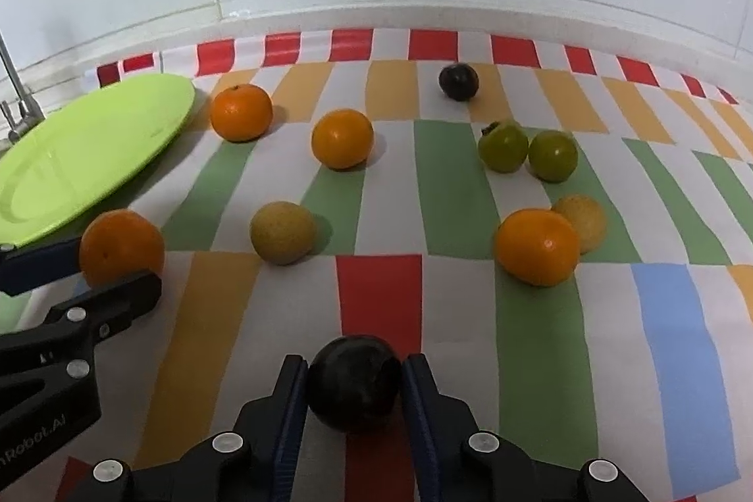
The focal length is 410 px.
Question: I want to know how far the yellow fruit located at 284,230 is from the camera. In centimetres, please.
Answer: ~16.5 centimetres.

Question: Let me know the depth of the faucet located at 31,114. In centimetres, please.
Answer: ~31.7 centimetres.

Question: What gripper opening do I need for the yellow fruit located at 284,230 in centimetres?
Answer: ~2.9 centimetres.

